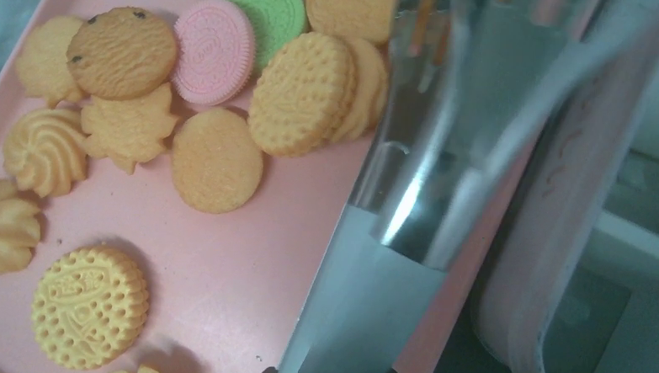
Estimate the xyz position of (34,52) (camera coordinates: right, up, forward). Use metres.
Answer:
(-0.129, 0.059, 0.156)

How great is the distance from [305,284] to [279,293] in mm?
11

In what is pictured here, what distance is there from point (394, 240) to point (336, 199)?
0.190ft

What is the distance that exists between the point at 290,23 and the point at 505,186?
0.10 metres

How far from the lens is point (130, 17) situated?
14.8cm

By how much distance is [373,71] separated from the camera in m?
0.13

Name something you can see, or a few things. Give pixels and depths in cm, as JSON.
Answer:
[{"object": "cookies", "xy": [302, 91], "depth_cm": 12.8}]

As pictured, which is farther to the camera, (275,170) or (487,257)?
(275,170)

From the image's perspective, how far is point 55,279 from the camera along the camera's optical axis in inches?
5.73

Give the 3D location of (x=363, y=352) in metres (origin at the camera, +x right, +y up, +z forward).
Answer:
(0.009, -0.043, 0.095)

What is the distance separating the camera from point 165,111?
14.8 cm

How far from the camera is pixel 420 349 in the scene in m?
0.13

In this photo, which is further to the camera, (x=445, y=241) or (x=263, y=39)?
(x=263, y=39)

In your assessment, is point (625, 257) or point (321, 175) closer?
point (625, 257)

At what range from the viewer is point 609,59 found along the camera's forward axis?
116 mm

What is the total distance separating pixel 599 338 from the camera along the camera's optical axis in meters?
0.12

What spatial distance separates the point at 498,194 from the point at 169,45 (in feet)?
0.46

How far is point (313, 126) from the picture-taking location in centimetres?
12.3
